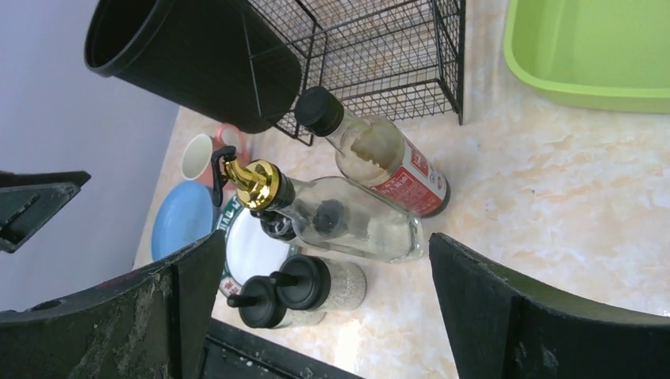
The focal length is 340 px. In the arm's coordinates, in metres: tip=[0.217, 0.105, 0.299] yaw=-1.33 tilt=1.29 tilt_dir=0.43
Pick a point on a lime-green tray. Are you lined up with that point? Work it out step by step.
Lime-green tray: pixel (587, 46)
Where the gripper would land if lowered straight down: (472, 288)
Offset right in the picture ≈ 0.161 m
Offset up in the picture ≈ 0.255 m
Picture right, in the arm's axes = (cos(yaw), sin(yaw)) = (cos(-1.33), sin(-1.33)) = (0.238, -0.971)
Picture up, in the arm's axes = (-sin(yaw), cos(yaw)) = (0.971, 0.238)
Move = offset right × picture right + offset up × picture up = 0.161 × (0.238, -0.971) + 0.255 × (0.971, 0.238) = (0.286, -0.096) m
Target = tip + move = (0.217, 0.105) + (0.286, -0.096) = (0.503, 0.009) m
Distance to move = √(0.286² + (-0.096)²) = 0.302 m
Lined up (within 0.02 m)? 0.302 ≥ 0.02, so no
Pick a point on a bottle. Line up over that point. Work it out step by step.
Bottle: pixel (380, 161)
Where the gripper would land if lowered straight down: (472, 288)
Offset right in the picture ≈ -0.026 m
Offset up in the picture ≈ 0.092 m
Picture right, in the arm's axes = (cos(yaw), sin(yaw)) = (cos(-1.33), sin(-1.33)) = (0.238, -0.971)
Picture up, in the arm's axes = (-sin(yaw), cos(yaw)) = (0.971, 0.238)
Move = offset right × picture right + offset up × picture up = -0.026 × (0.238, -0.971) + 0.092 × (0.971, 0.238) = (0.083, 0.047) m
Target = tip + move = (0.217, 0.105) + (0.083, 0.047) = (0.300, 0.152) m
Distance to move = √(0.083² + 0.047²) = 0.095 m
Already lined up (within 0.02 m)? 0.095 ≥ 0.02, so no
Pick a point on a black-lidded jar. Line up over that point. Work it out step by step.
Black-lidded jar: pixel (319, 283)
Where the gripper would land if lowered straight down: (472, 288)
Offset right in the picture ≈ -0.137 m
Offset up in the picture ≈ 0.004 m
Picture right, in the arm's axes = (cos(yaw), sin(yaw)) = (cos(-1.33), sin(-1.33)) = (0.238, -0.971)
Picture up, in the arm's axes = (-sin(yaw), cos(yaw)) = (0.971, 0.238)
Move = offset right × picture right + offset up × picture up = -0.137 × (0.238, -0.971) + 0.004 × (0.971, 0.238) = (-0.029, 0.134) m
Target = tip + move = (0.217, 0.105) + (-0.029, 0.134) = (0.188, 0.239) m
Distance to move = √((-0.029)² + 0.134²) = 0.137 m
Already lined up (within 0.02 m)? 0.137 ≥ 0.02, so no
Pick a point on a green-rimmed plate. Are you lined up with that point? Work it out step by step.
Green-rimmed plate: pixel (257, 254)
Where the gripper would land if lowered straight down: (472, 288)
Offset right in the picture ≈ -0.334 m
Offset up in the picture ≈ 0.070 m
Picture right, in the arm's axes = (cos(yaw), sin(yaw)) = (cos(-1.33), sin(-1.33)) = (0.238, -0.971)
Picture up, in the arm's axes = (-sin(yaw), cos(yaw)) = (0.971, 0.238)
Move = offset right × picture right + offset up × picture up = -0.334 × (0.238, -0.971) + 0.070 × (0.971, 0.238) = (-0.012, 0.341) m
Target = tip + move = (0.217, 0.105) + (-0.012, 0.341) = (0.205, 0.446) m
Distance to move = √((-0.012)² + 0.341²) = 0.341 m
Lined up (within 0.02 m)? 0.341 ≥ 0.02, so no
